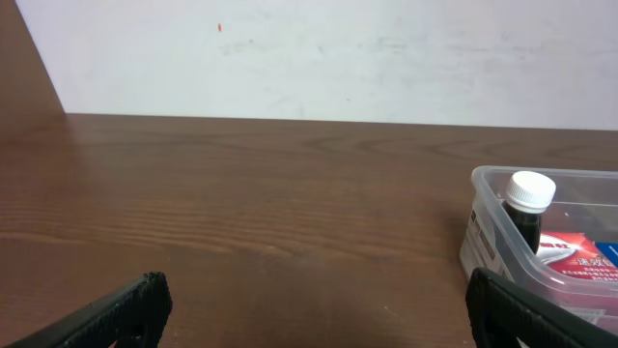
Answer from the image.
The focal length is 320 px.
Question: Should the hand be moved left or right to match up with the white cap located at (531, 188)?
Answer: Right.

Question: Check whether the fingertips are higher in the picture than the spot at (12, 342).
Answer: Yes.

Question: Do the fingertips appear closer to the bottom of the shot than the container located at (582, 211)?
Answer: Yes.

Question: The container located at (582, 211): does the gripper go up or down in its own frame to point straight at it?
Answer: Shift down.

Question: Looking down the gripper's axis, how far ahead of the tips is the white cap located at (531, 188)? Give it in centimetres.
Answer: Something like 13.0 cm.

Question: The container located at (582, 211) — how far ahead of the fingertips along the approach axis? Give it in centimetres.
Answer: The container located at (582, 211) is 18.0 cm ahead.

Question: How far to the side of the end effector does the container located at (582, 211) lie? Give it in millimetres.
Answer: 259 mm right.

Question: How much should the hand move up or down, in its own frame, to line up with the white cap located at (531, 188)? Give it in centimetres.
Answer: You'd move 3.7 cm down.

